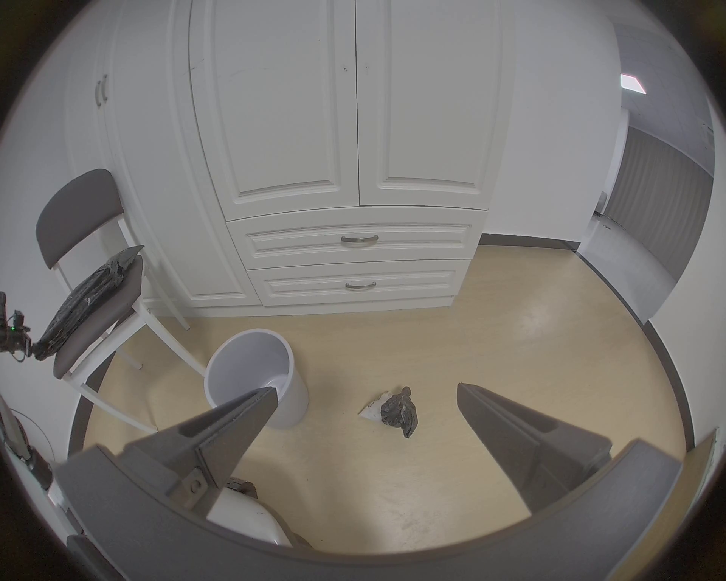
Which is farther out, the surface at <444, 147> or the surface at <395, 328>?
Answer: surface at <395, 328>
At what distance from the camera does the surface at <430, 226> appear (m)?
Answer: 0.555
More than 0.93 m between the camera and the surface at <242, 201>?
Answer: No
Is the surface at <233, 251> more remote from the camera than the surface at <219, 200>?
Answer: Yes
